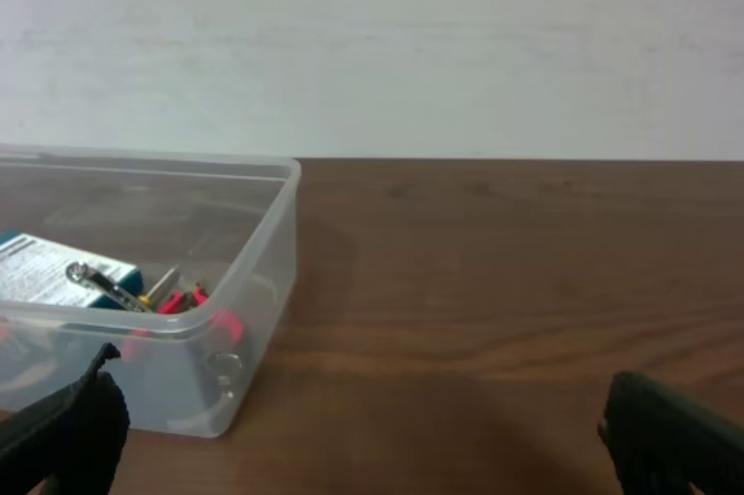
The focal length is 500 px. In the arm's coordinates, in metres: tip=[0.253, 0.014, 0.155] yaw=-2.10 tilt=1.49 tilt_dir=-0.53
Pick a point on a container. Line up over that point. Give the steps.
Container: at (156, 209)
Spot straight below the gripper: below the picture
Offset right in the picture ≈ -0.173 m
Offset up in the picture ≈ 0.298 m
Picture right, in the arm's axes = (cos(yaw), sin(yaw)) = (cos(-2.10), sin(-2.10)) = (-0.505, -0.863)
Picture up, in the arm's axes = (-sin(yaw), cos(yaw)) = (0.863, -0.505)
Move = offset right · picture right + offset up · picture up = -0.173 · (-0.505, -0.863) + 0.298 · (0.863, -0.505) = (0.345, -0.001) m
Goal = tip + move = (0.253, 0.014) + (0.345, -0.001) = (0.598, 0.013) m
Length of the move = √(0.345² + (-0.001)²) = 0.345 m
Already lined up (within 0.02 m)? 0.345 ≥ 0.02, so no
